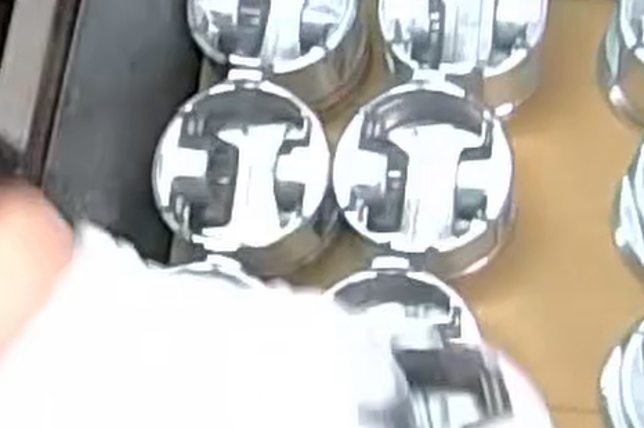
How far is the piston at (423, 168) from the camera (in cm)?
61.5
